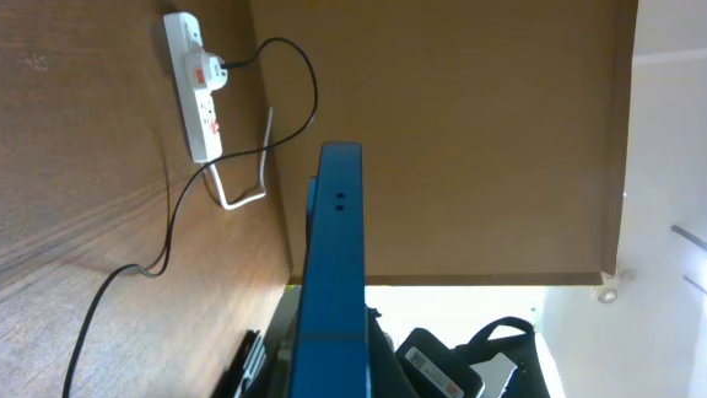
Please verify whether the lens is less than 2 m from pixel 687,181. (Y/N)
N

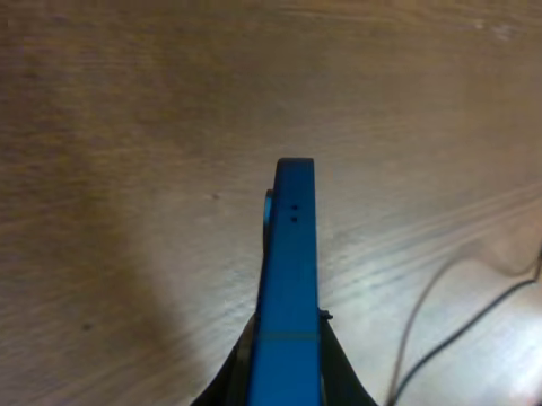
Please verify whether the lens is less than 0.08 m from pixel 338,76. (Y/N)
N

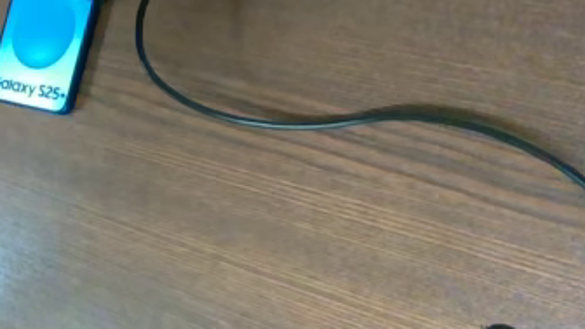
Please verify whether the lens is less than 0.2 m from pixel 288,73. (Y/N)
N

